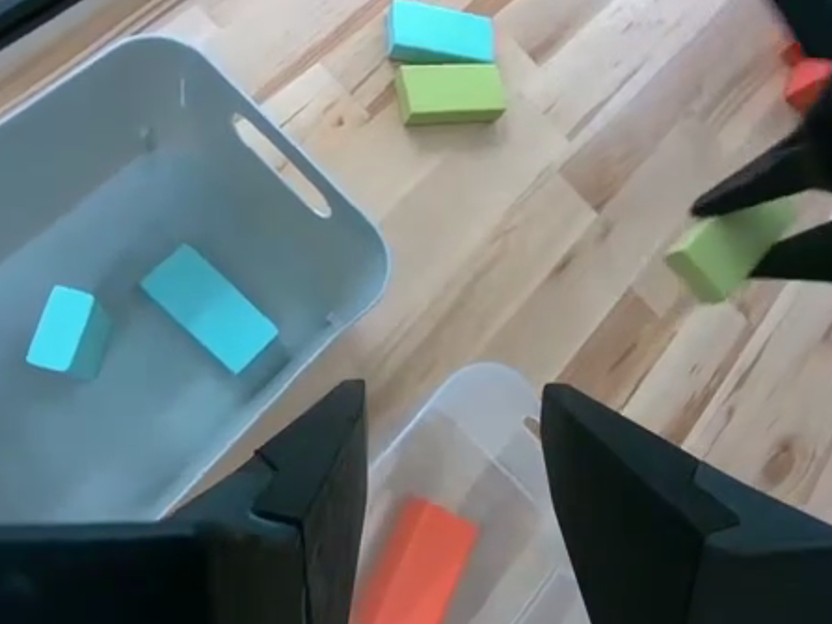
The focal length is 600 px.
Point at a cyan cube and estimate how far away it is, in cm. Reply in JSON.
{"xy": [67, 347], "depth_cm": 22.1}
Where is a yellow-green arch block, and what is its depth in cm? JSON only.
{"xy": [717, 254], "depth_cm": 25.8}
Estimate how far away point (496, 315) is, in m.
0.345
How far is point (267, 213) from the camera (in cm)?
29.2
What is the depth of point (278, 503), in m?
0.064
